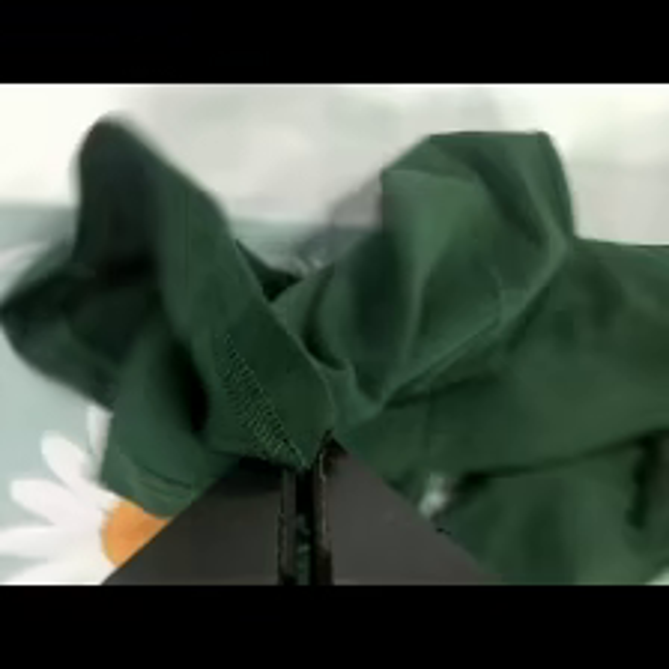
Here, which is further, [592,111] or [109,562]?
[592,111]

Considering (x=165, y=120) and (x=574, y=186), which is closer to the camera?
(x=165, y=120)

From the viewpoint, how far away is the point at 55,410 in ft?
0.921

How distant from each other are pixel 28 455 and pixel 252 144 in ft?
0.513

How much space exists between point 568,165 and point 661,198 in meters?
0.087

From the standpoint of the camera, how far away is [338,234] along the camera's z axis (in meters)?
0.334

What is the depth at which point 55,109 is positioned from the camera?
10.46 inches

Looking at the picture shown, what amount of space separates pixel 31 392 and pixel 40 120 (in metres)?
0.102

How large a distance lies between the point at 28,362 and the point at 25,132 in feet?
0.278

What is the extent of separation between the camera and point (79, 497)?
290 millimetres

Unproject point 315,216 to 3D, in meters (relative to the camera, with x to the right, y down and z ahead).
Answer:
(0.002, -0.059, 0.326)

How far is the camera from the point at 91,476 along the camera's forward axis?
0.291 meters

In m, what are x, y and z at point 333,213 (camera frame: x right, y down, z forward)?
(0.010, -0.061, 0.330)

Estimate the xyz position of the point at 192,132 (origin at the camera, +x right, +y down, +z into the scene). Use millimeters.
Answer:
(-48, -87, 292)

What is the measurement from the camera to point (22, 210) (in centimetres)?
26.4

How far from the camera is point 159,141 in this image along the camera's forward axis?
0.939 ft

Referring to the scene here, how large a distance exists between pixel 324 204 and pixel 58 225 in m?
0.117

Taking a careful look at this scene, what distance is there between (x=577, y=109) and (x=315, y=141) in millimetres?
169

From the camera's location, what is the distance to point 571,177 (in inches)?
15.91

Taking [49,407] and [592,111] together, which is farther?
[592,111]

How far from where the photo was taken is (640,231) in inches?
17.39
